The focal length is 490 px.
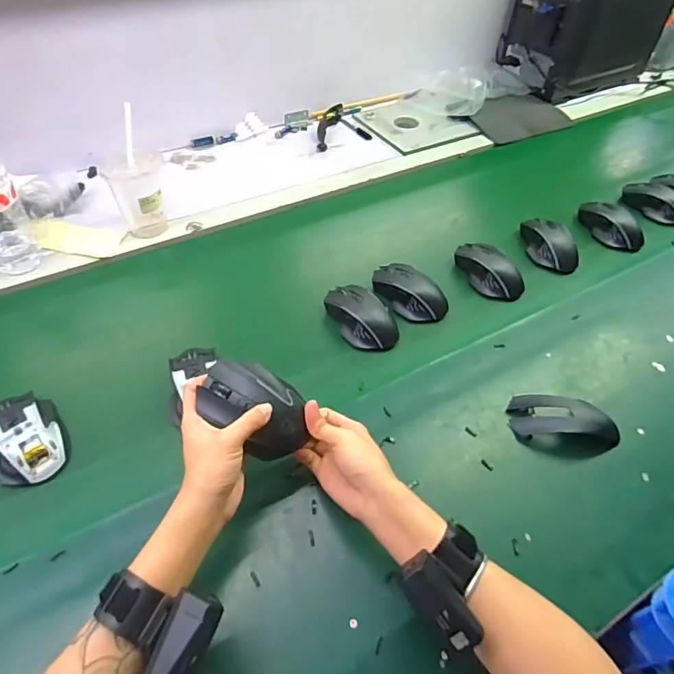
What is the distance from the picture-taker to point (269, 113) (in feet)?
3.286

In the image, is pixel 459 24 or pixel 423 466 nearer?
pixel 423 466

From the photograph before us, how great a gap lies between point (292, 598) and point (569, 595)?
24.9cm

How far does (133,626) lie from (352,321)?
39.9 centimetres

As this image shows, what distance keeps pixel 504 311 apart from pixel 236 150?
632 millimetres

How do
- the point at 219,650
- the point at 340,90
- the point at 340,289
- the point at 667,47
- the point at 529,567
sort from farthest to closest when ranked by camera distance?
the point at 667,47, the point at 340,90, the point at 340,289, the point at 529,567, the point at 219,650

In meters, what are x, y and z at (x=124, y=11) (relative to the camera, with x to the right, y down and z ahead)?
(-0.363, -0.556, 0.757)

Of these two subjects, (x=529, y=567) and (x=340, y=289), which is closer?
(x=529, y=567)

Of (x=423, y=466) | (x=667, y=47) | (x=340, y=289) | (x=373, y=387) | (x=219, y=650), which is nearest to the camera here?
(x=219, y=650)

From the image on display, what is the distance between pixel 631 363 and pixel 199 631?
581 mm

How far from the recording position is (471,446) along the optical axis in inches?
22.17

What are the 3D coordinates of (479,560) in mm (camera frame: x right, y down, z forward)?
(117, 182, 431)

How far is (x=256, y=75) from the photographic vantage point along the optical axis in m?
0.933

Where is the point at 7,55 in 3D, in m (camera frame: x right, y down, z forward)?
(-0.524, -0.448, 0.704)

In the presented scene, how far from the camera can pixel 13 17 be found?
0.678 metres

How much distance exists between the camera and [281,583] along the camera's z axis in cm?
47.1

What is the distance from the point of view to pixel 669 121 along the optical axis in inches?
47.55

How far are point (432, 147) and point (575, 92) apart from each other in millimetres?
425

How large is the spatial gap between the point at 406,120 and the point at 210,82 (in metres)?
0.443

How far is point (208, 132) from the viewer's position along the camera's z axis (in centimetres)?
96.5

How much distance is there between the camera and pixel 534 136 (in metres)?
1.066

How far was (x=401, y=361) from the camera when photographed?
0.641 m

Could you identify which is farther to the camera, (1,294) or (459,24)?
(459,24)
